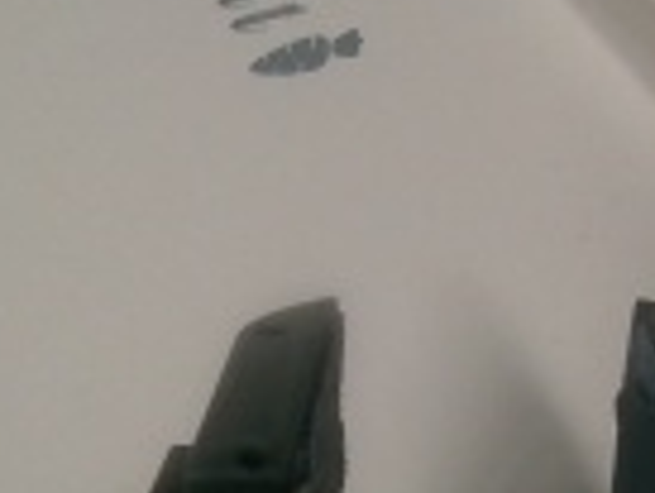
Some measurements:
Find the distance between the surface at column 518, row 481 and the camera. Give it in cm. Somewhere near 12.8 centimeters.
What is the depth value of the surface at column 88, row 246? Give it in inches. Approximately 6.9 inches.
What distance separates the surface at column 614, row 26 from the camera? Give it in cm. It's 16.0 centimeters away.
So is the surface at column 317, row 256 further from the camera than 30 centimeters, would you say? no
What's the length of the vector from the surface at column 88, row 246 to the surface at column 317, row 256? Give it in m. Looks like 0.042 meters.
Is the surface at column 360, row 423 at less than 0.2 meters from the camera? yes
